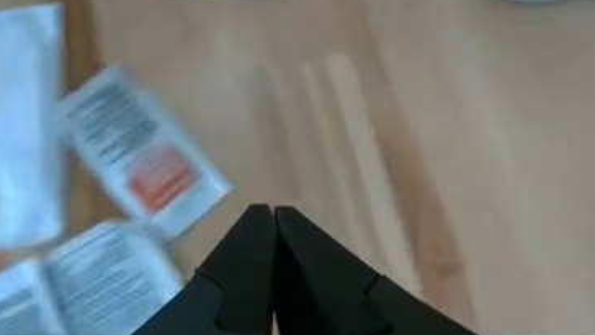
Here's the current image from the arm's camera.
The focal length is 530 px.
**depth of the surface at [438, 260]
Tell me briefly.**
18.3 cm or so.

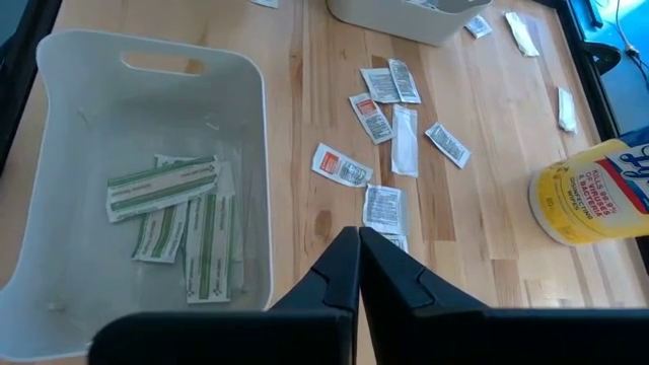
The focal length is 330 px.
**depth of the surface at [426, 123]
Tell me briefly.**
40.3 cm or so.

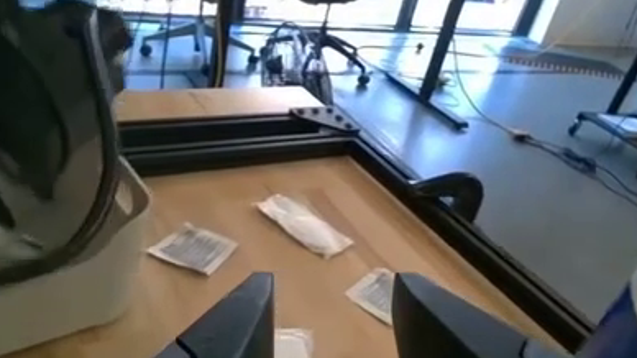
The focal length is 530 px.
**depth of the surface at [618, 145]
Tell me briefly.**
347.9 cm or so.

